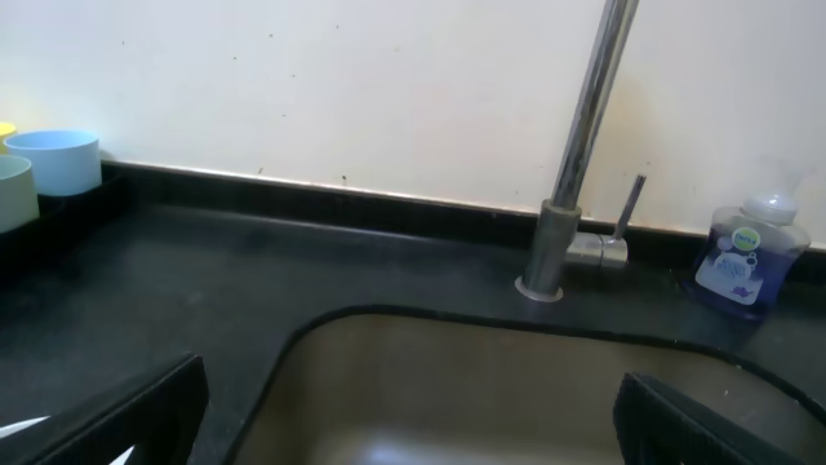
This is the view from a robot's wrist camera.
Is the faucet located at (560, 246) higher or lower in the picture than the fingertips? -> The faucet located at (560, 246) is higher in the picture.
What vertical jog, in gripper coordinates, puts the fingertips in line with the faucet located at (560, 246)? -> Shift 121mm down.
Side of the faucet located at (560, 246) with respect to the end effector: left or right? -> For the faucet located at (560, 246), it's right.
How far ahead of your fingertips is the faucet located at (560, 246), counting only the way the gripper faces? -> About 281mm.
